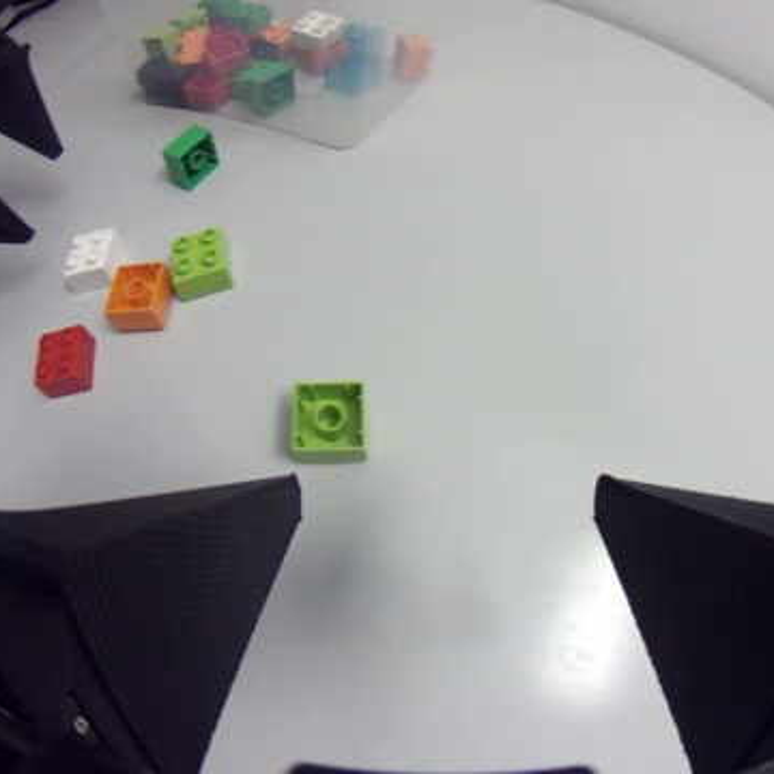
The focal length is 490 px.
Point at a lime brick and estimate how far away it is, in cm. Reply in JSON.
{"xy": [330, 420], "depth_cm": 21.6}
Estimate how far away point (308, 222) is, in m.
0.276
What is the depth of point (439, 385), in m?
0.239
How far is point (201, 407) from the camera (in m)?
0.218
